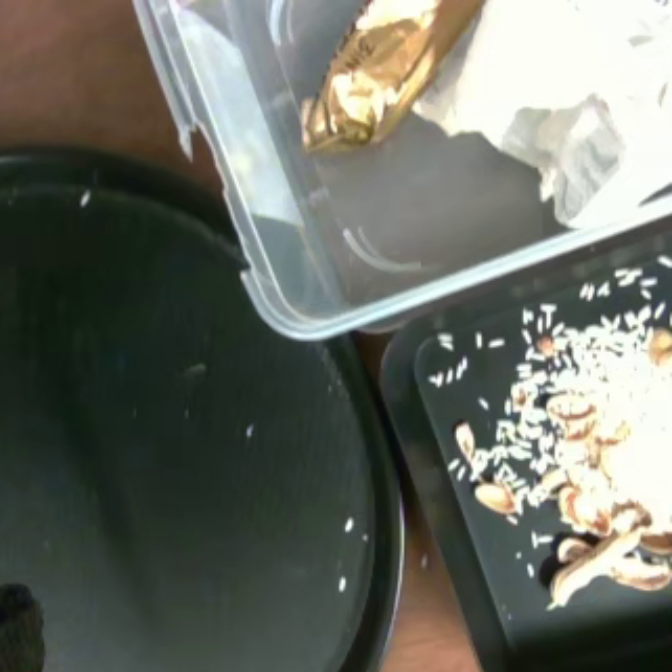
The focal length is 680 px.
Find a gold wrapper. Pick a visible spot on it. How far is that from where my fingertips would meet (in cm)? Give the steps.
Where the fingertips would meet: pixel (359, 624), depth ≈ 9.5 cm
Gold wrapper: pixel (405, 32), depth ≈ 27.9 cm
Ahead = object depth - fingertip depth = 27.9 - 9.5 = 18.4 cm
Right of the fingertips ≈ 1.9 cm
Down from the fingertips ≈ -17.6 cm
Straight-line distance = √(ahead² + right² + down²) = √(18.4² + 1.9² + (-17.6)²) = 25.5 cm
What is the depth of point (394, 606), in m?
0.31
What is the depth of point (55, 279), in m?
0.35
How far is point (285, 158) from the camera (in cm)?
31.1
